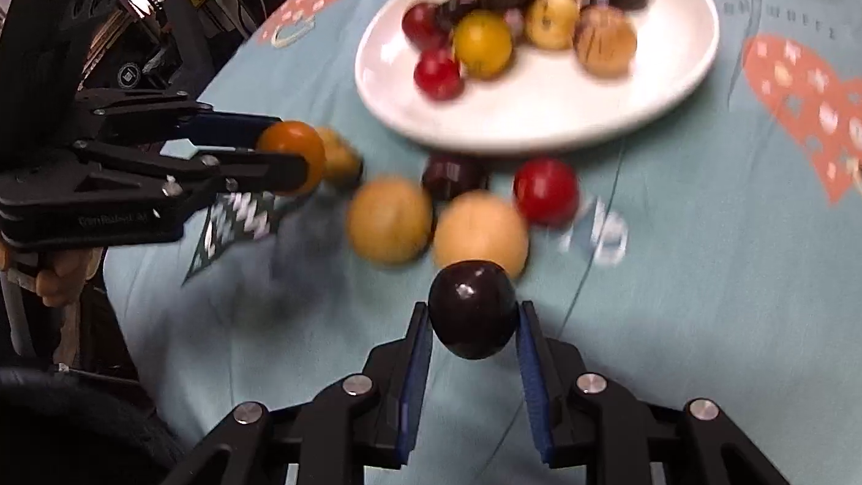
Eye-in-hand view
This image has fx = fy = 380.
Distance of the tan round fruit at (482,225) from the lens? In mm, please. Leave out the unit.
157

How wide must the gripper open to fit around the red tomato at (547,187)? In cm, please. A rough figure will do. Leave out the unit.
3

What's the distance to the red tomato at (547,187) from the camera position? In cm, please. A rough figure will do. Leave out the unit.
16

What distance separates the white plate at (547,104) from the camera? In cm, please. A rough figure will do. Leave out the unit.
21

